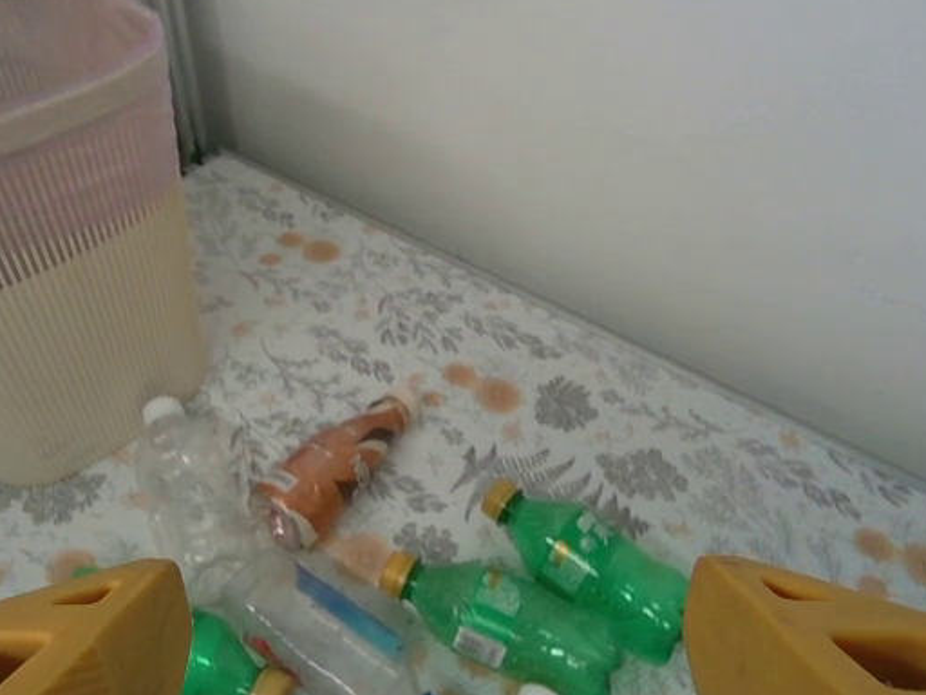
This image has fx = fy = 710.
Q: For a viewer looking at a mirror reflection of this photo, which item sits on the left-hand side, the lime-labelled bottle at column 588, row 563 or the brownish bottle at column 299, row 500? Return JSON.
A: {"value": "the lime-labelled bottle"}
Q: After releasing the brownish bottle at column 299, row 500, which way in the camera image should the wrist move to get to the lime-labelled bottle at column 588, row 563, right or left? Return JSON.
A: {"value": "right"}
